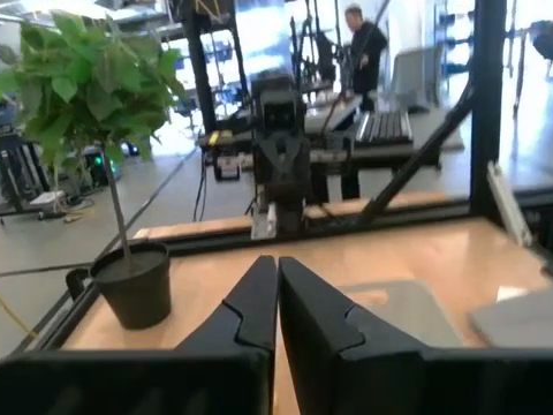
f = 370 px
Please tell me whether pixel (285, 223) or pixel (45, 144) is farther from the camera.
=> pixel (285, 223)
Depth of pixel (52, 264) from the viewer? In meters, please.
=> 2.870
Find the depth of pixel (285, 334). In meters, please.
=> 0.093
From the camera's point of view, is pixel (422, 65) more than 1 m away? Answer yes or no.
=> yes
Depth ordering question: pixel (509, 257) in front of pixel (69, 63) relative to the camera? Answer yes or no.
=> no
